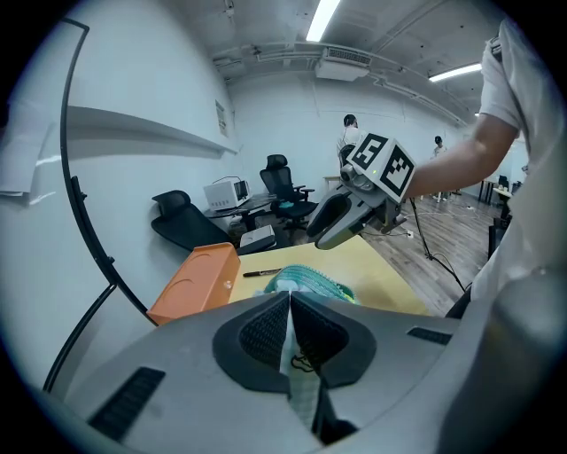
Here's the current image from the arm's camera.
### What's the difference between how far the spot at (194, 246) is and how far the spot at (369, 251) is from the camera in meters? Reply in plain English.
The spot at (194, 246) is farther from the camera than the spot at (369, 251) by 0.36 m.

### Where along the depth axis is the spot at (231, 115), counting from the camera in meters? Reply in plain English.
The depth of the spot at (231, 115) is 2.03 m.

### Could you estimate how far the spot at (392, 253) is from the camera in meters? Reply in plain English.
The depth of the spot at (392, 253) is 1.26 m.

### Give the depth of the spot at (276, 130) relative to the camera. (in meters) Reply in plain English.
As far as I can tell, the spot at (276, 130) is 2.32 m from the camera.

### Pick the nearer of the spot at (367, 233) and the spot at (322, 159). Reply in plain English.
Of the spot at (367, 233) and the spot at (322, 159), nearest the camera position is the spot at (367, 233).

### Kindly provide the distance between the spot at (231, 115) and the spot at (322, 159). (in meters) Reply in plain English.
The spot at (231, 115) and the spot at (322, 159) sit about 2.03 m from each other.

